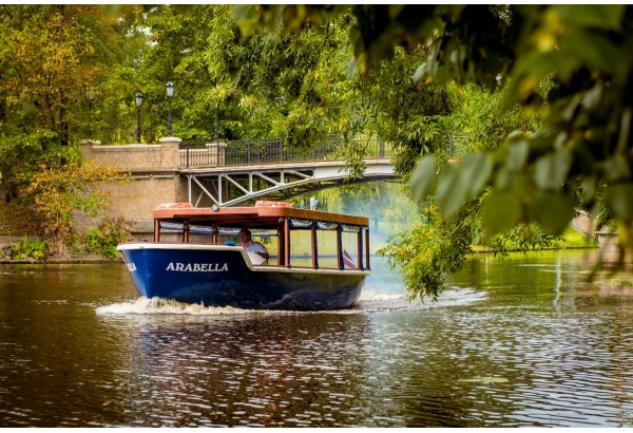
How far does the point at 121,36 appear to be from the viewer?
53219 mm

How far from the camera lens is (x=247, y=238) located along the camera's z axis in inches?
941

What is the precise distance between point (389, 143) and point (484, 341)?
14.9ft

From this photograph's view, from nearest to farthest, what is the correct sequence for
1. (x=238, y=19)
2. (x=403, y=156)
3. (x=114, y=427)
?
(x=238, y=19)
(x=114, y=427)
(x=403, y=156)

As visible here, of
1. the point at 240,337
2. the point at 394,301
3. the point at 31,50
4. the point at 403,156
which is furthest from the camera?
the point at 31,50

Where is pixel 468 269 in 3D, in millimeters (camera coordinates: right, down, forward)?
(5936, 2074, 42938)

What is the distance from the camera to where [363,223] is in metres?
27.0

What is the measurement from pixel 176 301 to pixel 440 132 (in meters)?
11.3

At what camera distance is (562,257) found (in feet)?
173

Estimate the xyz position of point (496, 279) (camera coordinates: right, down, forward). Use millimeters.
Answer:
(5729, 1999, 35125)

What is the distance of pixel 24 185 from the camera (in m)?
48.9

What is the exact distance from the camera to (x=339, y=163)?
149 feet

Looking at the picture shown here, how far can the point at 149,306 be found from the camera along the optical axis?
894 inches

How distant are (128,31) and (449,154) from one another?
49.4 m

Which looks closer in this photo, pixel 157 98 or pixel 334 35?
pixel 334 35

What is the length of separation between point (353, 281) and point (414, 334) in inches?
283

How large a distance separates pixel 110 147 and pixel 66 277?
646 inches

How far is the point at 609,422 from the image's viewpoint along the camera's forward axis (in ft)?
31.7

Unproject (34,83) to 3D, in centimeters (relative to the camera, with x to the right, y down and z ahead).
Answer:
(-1203, -564, 4700)

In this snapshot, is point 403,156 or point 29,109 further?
point 29,109

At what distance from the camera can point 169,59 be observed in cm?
5688

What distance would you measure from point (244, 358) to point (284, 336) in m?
3.18
